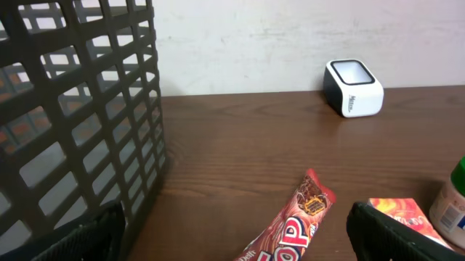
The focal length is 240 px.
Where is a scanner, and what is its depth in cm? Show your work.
Location: (353, 87)
Edges: (322, 88), (383, 88)
Span in pixels = 383 - 322 = 61 px
Real span ≈ 12.5 cm
Distance = focal length · real span / span in pixels = 240 · 12.5 / 61 = 49.2 cm
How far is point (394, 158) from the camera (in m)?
0.368
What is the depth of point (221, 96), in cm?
60.0
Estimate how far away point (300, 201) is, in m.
0.279
